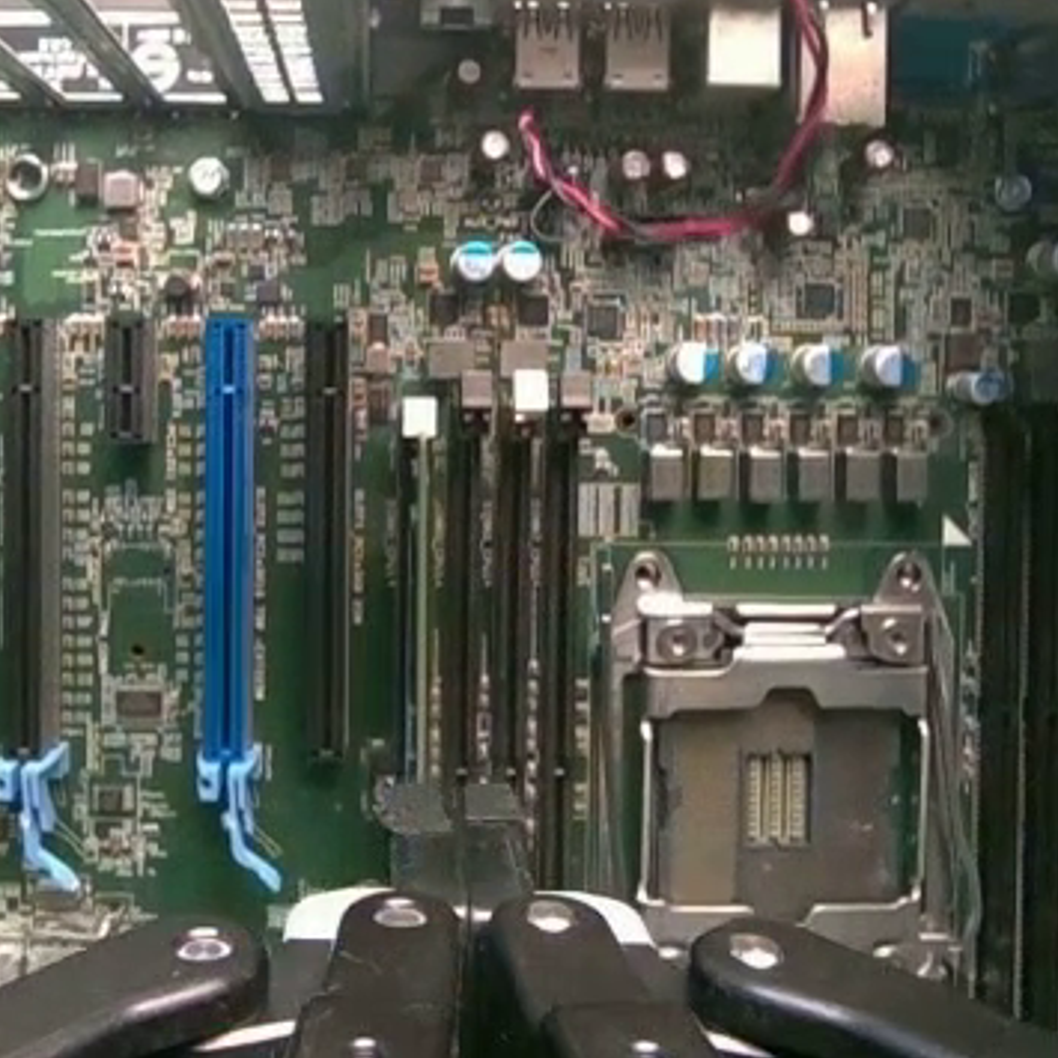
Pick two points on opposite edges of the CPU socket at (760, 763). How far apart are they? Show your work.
True size ≈ 6.7 cm
Endpoints: (620, 767), (933, 759)
Size in the image = √((933 - 620)² + (767 - 759)²) = 313 px
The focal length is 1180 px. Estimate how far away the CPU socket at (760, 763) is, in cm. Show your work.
Depth = focal length · true size / size in the image = 1180 · 6.7 / 313 = 25.3 cm
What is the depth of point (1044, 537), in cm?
24.8
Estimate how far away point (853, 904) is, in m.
0.25
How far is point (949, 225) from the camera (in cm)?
25.1
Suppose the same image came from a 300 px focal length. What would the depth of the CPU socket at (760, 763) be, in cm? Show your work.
Depth = focal length · true size / size in the image = 300 · 6.7 / 313 = 6.4 cm
